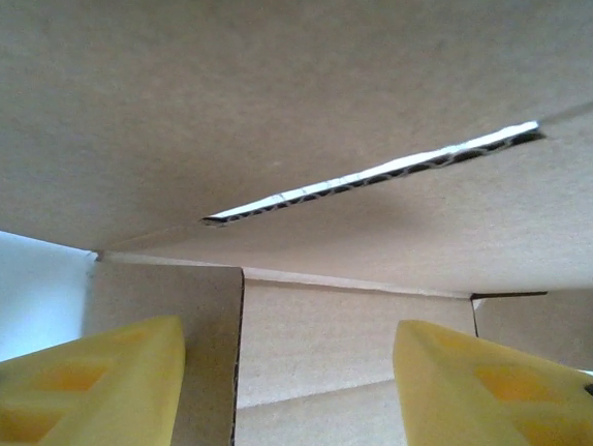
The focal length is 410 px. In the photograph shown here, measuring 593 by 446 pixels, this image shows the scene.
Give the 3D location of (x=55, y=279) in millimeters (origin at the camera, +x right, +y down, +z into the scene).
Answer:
(-64, 15, 105)

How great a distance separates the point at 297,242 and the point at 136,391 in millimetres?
53

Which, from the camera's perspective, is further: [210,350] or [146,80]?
[210,350]

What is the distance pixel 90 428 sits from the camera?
0.178 ft

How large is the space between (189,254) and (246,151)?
0.072 meters

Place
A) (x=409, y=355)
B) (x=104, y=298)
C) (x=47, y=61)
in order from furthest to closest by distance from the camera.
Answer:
(x=104, y=298), (x=409, y=355), (x=47, y=61)

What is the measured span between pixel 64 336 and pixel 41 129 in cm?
7.6

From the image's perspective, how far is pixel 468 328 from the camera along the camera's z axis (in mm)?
290

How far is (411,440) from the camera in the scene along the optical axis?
3.36 inches

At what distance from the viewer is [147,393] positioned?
0.241 feet

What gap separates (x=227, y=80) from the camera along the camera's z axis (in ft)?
0.126

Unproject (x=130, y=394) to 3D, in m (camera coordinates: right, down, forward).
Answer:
(-0.027, 0.028, 0.066)

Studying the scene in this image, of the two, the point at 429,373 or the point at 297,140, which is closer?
the point at 297,140

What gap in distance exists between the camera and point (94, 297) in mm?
111

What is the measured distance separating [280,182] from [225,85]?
0.026 meters

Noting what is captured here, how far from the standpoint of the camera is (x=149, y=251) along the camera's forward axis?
0.116 meters

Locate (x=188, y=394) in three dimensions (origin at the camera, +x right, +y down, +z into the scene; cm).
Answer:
(-2.6, 4.1, 9.7)

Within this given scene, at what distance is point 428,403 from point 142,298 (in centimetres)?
7.5

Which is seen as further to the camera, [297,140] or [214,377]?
[214,377]

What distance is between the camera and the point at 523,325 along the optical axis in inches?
11.44

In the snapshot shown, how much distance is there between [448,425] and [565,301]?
0.850 feet

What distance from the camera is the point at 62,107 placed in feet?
0.142

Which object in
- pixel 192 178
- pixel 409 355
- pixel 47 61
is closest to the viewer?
pixel 47 61
